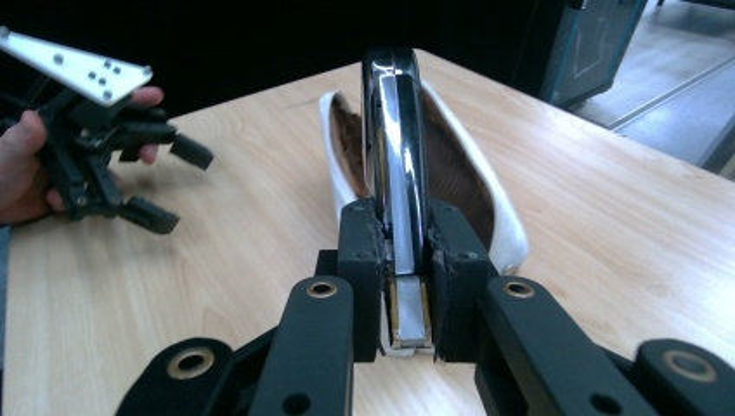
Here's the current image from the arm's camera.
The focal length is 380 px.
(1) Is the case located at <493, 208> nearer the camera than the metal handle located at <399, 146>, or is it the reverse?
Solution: The metal handle
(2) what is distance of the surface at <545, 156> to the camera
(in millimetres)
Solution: About 408 mm
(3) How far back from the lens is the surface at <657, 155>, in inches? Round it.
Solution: About 16 in
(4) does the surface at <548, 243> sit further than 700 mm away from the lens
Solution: No
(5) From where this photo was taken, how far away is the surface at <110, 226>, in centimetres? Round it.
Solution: About 35 cm
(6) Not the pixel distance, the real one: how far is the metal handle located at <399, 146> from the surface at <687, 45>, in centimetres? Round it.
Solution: About 306 cm
